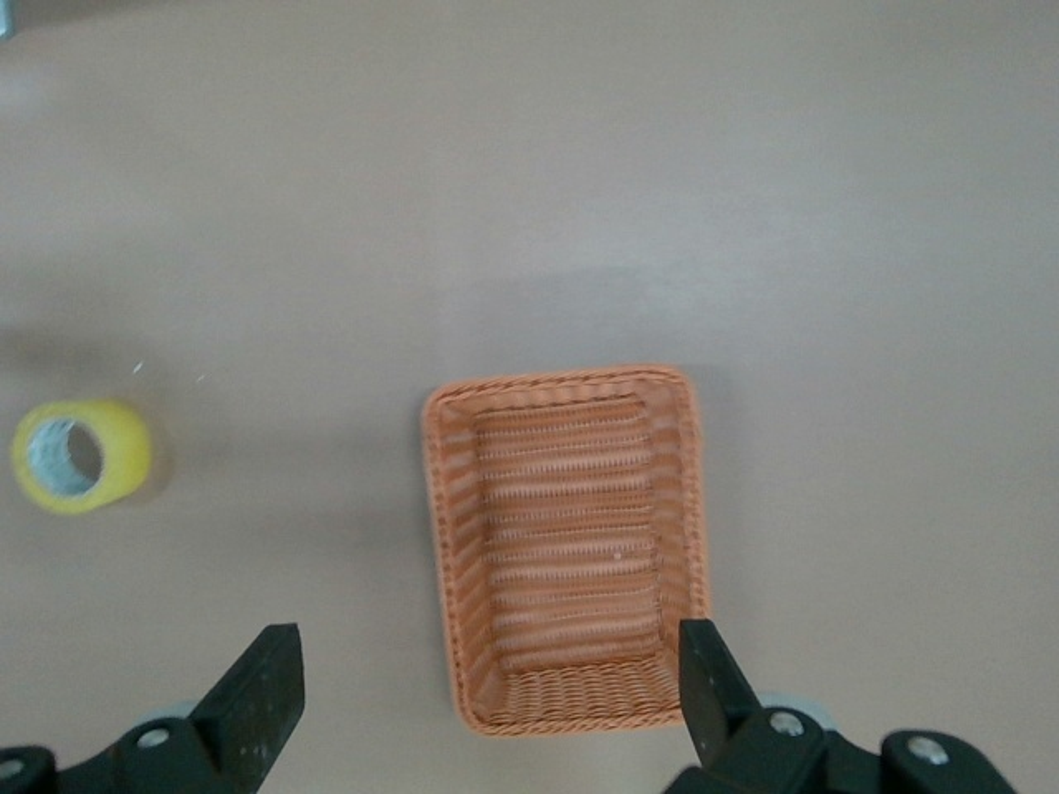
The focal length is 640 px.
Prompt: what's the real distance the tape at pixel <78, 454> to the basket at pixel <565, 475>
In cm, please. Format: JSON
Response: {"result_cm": 50.6}

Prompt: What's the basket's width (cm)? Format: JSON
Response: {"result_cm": 24.2}

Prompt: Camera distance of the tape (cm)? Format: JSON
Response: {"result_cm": 66.1}

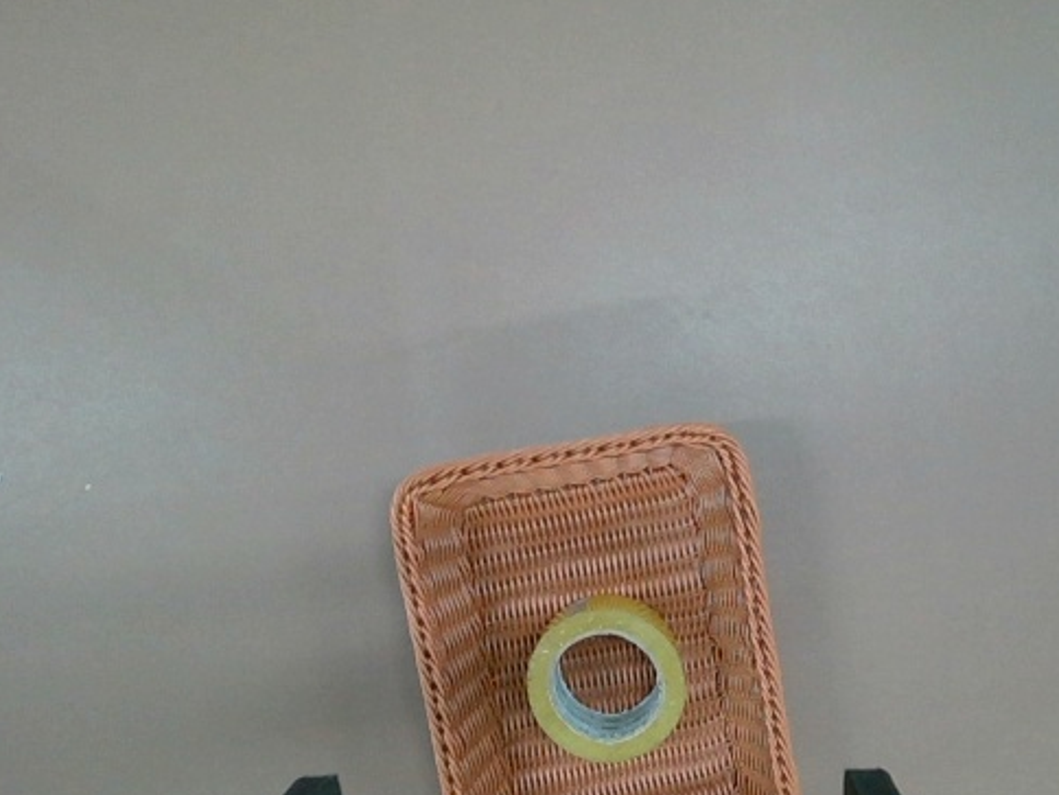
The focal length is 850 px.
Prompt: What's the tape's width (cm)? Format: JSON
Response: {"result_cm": 11.0}

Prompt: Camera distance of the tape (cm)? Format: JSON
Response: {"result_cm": 59.5}

